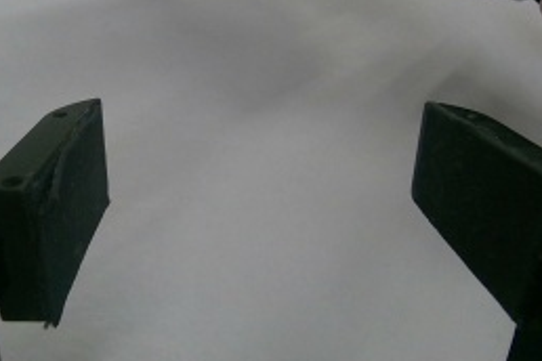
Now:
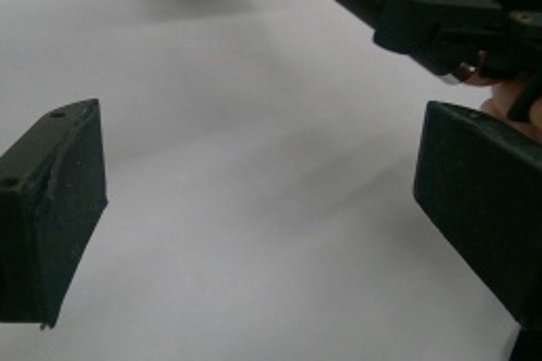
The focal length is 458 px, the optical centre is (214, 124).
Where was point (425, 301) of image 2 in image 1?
hidden
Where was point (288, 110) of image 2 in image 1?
[282, 32]
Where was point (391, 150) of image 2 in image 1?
[395, 62]
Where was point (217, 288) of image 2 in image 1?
[228, 213]
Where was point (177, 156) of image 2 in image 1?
[170, 88]
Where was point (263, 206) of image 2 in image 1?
[267, 129]
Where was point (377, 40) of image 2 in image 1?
moved
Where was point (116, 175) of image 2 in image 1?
[108, 112]
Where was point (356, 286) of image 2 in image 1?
[372, 198]
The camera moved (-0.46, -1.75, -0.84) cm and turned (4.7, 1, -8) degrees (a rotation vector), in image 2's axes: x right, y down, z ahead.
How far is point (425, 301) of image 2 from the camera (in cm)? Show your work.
In image 1: hidden, so can't triangulate
Estimated depth ~ 25.7 cm
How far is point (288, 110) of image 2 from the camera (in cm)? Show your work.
In image 1: (282, 32)
Lens distortion: small
Without the rotation = (282, 32) rotated by (-4.7, -1, 8) degrees = (282, 80)
Parallax in y = 80 - 110 = -30 px
Pixels from centre = 80 - 124 = -44 px
Depth = (focal length * move down - pixels from centre * move ahead) / parallax = (458 * (-1.75) - (-44) * (-0.84)) / (-30) = (-801.5 - 36.96) / (-30) = -838.46 / (-30) = 27.9 cm
